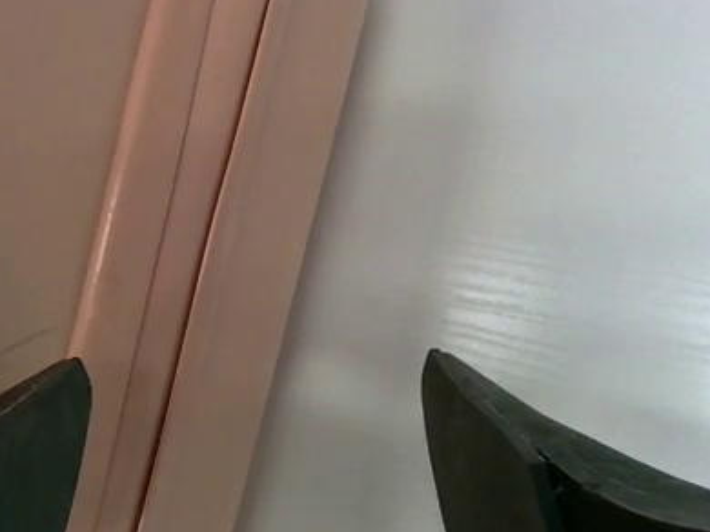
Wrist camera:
Figure out whether the spot at (605, 347) or the spot at (173, 352) is nearer the camera.
(a) the spot at (173, 352) (b) the spot at (605, 347)
a
how far away is the spot at (419, 199) from the camera in this shot
(a) 0.776 metres (b) 1.296 metres (c) 0.278 metres (d) 0.464 metres
c
Please report the distance between the lens and the spot at (210, 248).
(a) 0.178 metres (b) 0.339 metres (c) 0.093 metres (d) 0.049 metres
a
Find the depth of the spot at (415, 299).
(a) 0.188 metres (b) 0.090 metres (c) 0.272 metres (d) 0.130 metres
c
At what distance from the camera does the spot at (701, 164) appear?
(a) 0.094 metres (b) 0.393 metres (c) 0.244 metres (d) 0.151 metres
c
